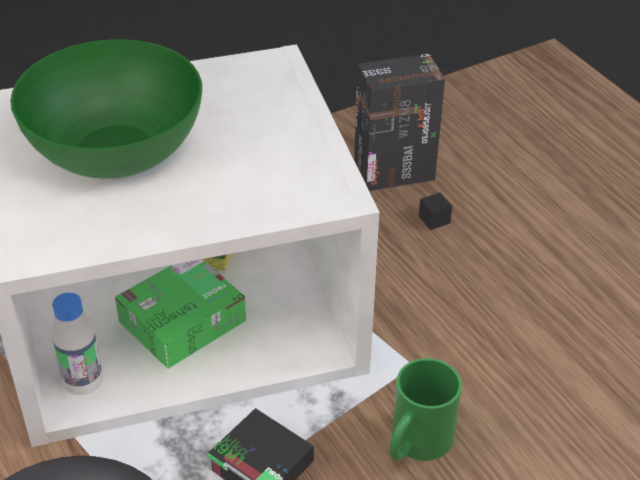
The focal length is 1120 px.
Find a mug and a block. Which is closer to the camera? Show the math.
Mug: pixel (422, 422), depth ~ 115.2 cm
Block: pixel (435, 211), depth ~ 144.6 cm
Compare the depths: 115.2 < 144.6
Closer: mug
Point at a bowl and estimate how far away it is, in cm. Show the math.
Pixel: (108, 106)
Opposite edges: (15, 117), (200, 100)
Size in the image = sqrt((200 - 15)**2 + (117 - 100)**2) = 186 px
True size ~ 18.6 cm
Distance from the camera = focal length * true size / size in the image = 1120 * 18.6 / 186 = 112.0 cm
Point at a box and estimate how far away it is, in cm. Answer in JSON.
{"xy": [260, 451], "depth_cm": 116.7}
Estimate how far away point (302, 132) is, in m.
1.212
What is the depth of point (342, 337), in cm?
129.9
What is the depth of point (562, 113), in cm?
165.6
